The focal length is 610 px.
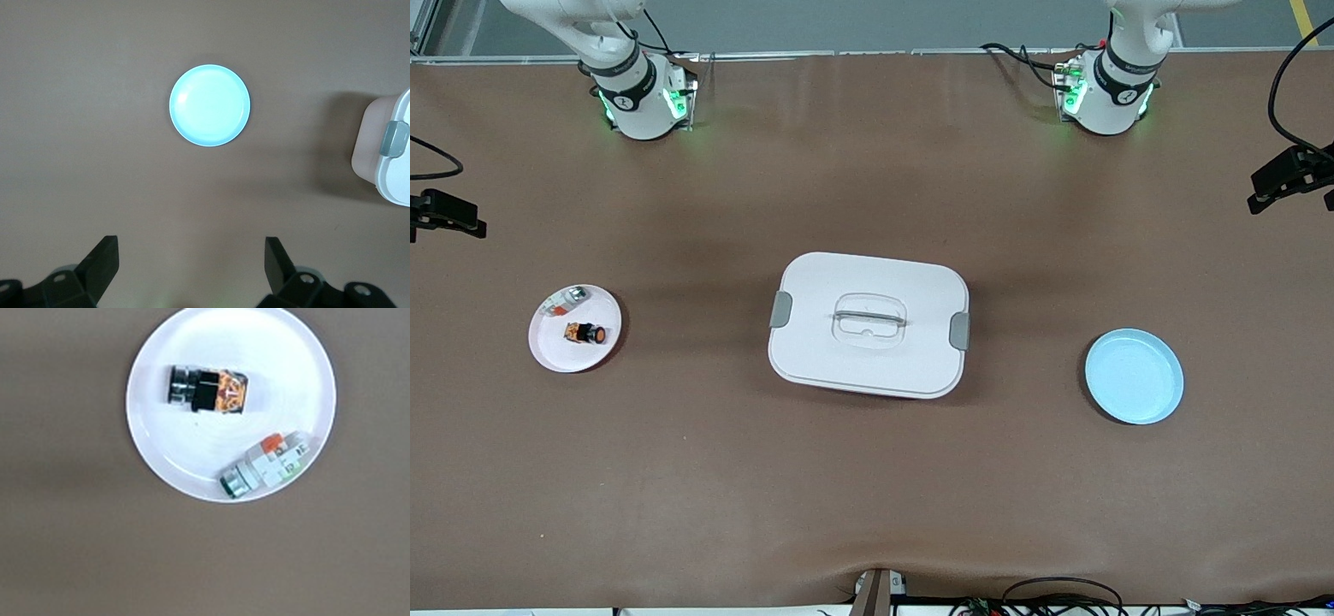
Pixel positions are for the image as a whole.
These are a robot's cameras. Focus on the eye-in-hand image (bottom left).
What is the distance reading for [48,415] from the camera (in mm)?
555

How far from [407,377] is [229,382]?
0.163 metres

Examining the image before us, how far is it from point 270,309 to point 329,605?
0.300 metres

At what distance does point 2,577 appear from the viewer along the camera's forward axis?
1.971ft

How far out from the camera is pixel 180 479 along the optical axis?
569 mm

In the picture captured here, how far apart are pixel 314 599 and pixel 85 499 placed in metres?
0.251

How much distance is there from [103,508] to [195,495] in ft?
0.302

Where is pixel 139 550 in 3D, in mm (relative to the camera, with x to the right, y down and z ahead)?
(-66, 88, 598)

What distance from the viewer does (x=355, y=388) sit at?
0.560m

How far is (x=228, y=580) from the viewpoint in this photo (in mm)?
611

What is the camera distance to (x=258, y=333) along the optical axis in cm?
53.6

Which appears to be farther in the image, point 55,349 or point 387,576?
point 387,576

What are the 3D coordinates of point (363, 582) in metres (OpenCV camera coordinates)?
(0.156, 0.119, 0.617)

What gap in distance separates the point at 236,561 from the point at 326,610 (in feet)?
0.349

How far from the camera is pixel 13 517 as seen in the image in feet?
1.913

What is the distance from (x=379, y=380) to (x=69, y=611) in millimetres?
376

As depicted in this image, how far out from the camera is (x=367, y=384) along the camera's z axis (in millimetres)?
559

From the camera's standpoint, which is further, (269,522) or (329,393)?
(269,522)

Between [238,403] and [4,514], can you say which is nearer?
[238,403]

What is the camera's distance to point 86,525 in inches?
23.17

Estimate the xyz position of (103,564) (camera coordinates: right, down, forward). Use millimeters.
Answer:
(-102, 103, 601)
